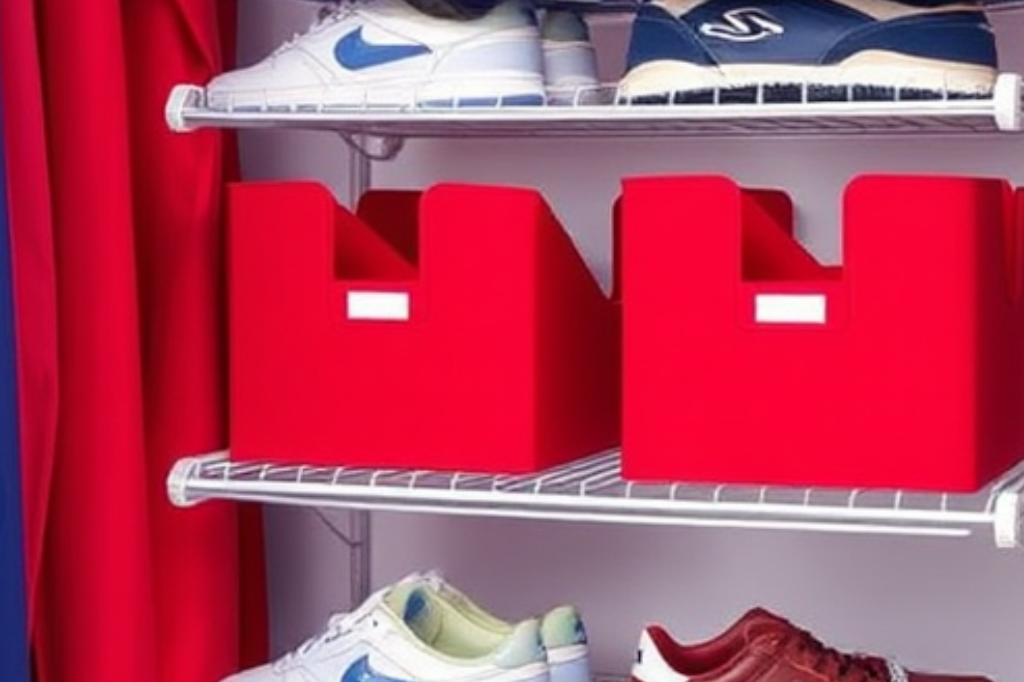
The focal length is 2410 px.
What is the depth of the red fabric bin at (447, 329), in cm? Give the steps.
Edge pixels: (227, 329), (617, 329)
Actual span ≈ 30.8 cm
Span in the image = 617 - 227 = 390 px
Distance from the camera = focal length × actual span / span in the image = 2410 × 30.8 / 390 = 190.3 cm
